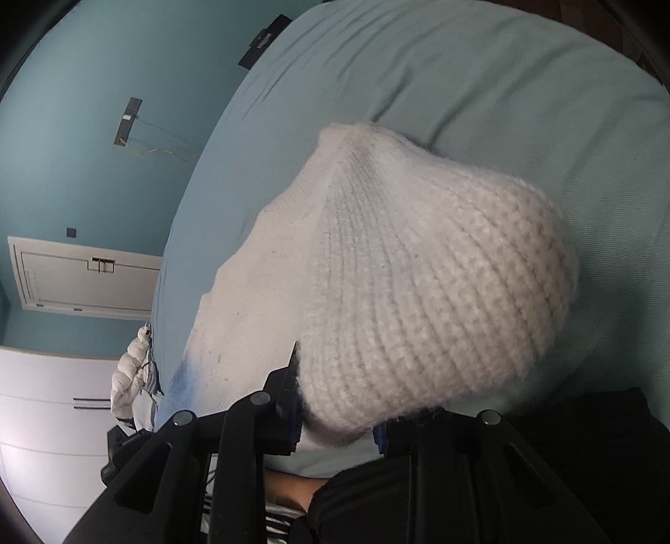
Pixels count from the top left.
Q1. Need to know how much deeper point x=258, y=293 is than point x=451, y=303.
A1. 171 mm.

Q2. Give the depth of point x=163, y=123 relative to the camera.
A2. 1051 mm.

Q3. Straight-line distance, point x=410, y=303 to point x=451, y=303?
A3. 14 mm.

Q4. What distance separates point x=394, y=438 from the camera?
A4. 73 mm.

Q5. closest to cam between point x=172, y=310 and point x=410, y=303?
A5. Point x=410, y=303.

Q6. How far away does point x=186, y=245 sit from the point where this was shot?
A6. 660 mm.

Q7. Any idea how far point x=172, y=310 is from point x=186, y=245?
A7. 206 mm.

